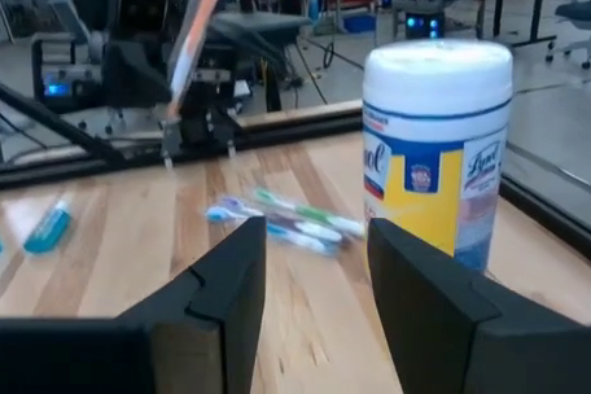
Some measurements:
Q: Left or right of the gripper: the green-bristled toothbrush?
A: Horizontally, the green-bristled toothbrush is offset from the gripper to the right.
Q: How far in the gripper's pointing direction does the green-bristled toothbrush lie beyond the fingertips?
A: Looking down the gripper's axis, the fingertips are behind the green-bristled toothbrush by 327 millimetres.
